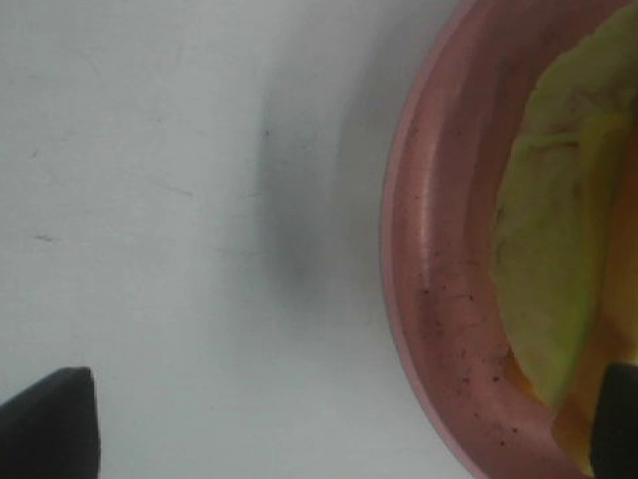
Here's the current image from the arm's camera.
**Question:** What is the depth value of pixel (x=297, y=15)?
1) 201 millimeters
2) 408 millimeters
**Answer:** 1) 201 millimeters

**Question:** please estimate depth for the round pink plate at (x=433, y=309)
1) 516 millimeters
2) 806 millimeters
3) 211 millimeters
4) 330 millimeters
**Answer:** 3) 211 millimeters

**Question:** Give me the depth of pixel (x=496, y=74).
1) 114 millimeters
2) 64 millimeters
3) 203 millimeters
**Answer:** 3) 203 millimeters

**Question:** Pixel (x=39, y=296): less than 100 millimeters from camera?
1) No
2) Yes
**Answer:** 1) No

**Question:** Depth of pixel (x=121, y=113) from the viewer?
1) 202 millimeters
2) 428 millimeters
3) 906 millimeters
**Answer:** 1) 202 millimeters

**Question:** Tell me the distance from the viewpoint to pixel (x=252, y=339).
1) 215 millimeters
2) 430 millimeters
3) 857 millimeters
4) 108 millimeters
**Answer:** 1) 215 millimeters

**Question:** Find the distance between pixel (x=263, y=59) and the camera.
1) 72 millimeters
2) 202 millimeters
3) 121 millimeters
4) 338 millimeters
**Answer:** 2) 202 millimeters

